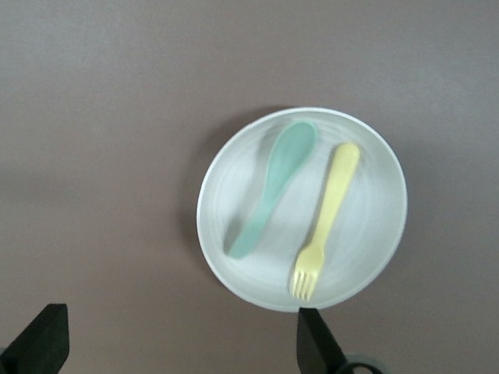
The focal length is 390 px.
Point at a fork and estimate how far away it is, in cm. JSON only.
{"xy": [325, 220], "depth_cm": 38.2}
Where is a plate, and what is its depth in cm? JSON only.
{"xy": [375, 237], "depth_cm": 39.0}
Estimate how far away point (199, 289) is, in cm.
40.1
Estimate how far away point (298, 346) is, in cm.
14.7
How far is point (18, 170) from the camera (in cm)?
36.1
